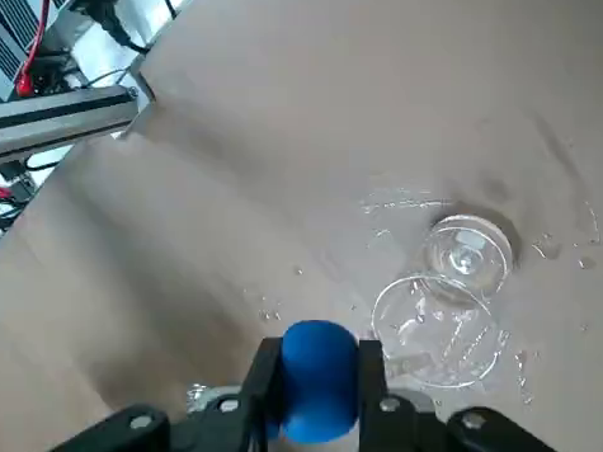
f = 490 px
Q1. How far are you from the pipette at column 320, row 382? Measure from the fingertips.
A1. Something like 2.5 centimeters.

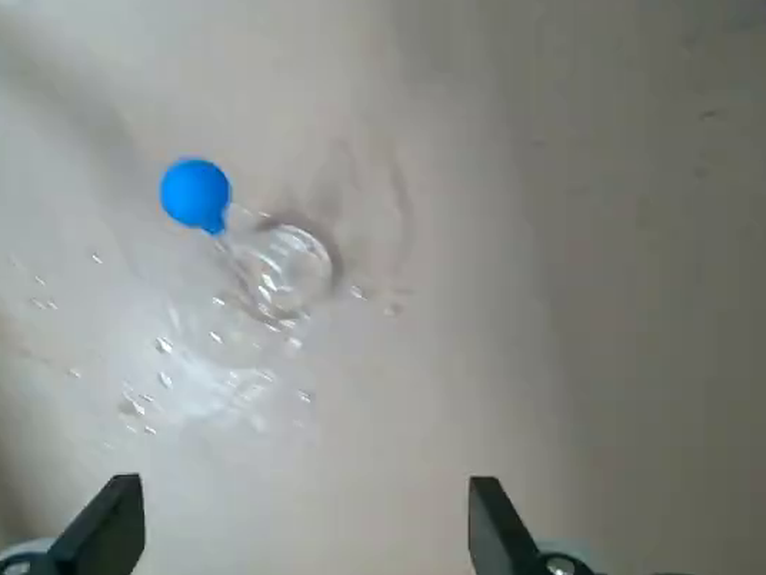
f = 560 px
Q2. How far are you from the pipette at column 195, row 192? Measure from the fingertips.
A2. Something like 15.8 centimeters.

